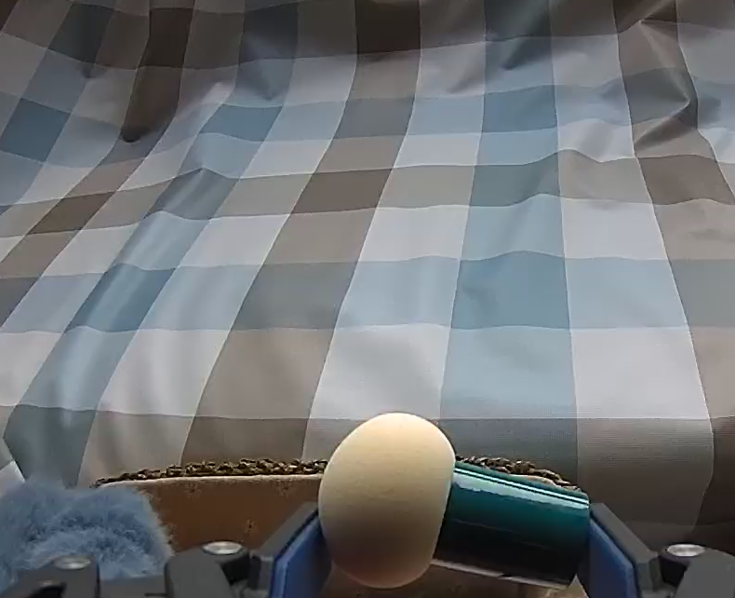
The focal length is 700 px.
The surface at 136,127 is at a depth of 67.7cm.
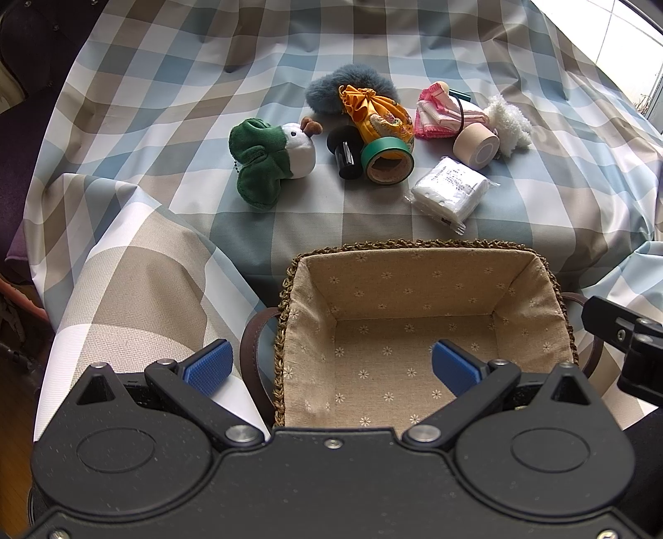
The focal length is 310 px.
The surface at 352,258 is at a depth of 25.4cm.
